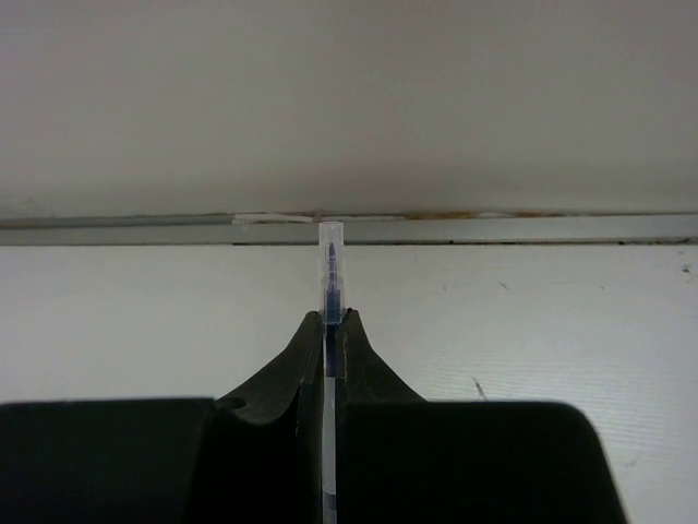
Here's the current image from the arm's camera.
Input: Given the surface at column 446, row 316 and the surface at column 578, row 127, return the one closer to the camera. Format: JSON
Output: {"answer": "surface at column 578, row 127"}
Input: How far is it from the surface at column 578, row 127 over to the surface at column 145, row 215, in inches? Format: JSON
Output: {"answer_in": 15.4}
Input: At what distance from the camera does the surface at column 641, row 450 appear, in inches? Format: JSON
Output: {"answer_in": 10.6}
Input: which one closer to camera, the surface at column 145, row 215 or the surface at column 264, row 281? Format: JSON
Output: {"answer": "surface at column 264, row 281"}
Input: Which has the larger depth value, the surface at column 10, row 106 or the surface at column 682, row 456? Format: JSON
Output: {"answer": "surface at column 10, row 106"}
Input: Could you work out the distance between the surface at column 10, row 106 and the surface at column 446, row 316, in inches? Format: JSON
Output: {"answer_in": 14.0}
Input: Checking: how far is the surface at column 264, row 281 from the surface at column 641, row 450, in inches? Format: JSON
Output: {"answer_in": 11.7}
